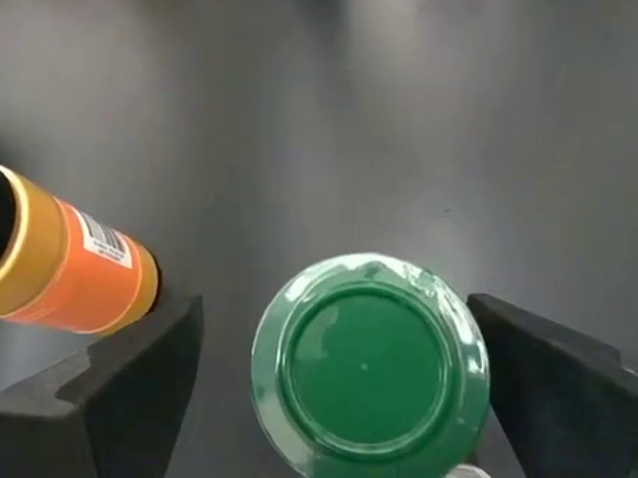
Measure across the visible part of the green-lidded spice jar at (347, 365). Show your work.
Physical size ≈ 4.3 cm
Opposite edges: (252, 365), (489, 365)
Size in pixels = 489 − 252 = 237 px
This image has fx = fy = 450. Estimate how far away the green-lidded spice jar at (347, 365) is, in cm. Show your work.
Depth = focal length × physical size / size in pixels = 450 × 4.3 / 237 = 8.2 cm
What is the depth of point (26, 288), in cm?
13.7
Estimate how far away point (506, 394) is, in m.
0.089
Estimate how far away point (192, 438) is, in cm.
18.8
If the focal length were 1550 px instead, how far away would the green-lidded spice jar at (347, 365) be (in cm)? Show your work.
Depth = focal length × physical size / size in pixels = 1550 × 4.3 / 237 = 28.1 cm
